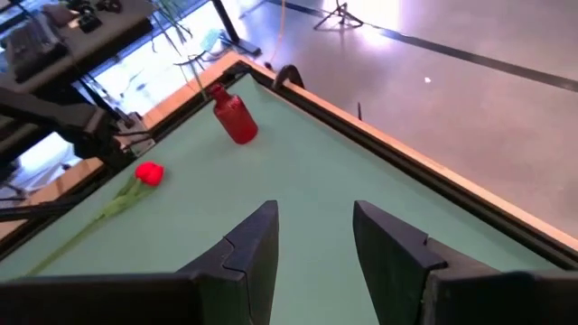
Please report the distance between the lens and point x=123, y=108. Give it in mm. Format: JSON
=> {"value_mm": 2676}
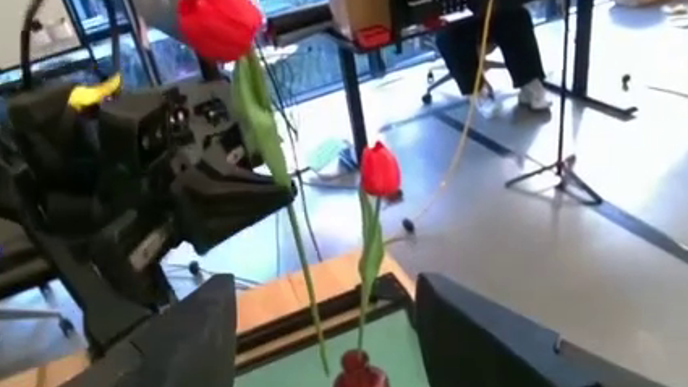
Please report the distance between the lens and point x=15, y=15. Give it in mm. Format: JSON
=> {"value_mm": 2534}
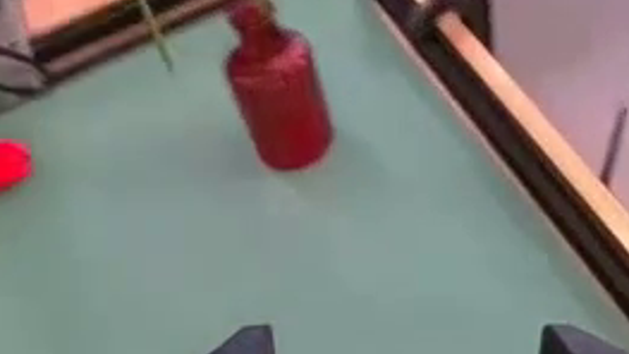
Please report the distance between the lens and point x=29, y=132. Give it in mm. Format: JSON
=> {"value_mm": 642}
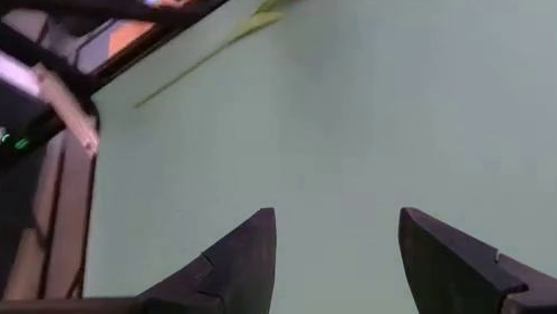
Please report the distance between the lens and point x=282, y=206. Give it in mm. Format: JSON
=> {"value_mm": 360}
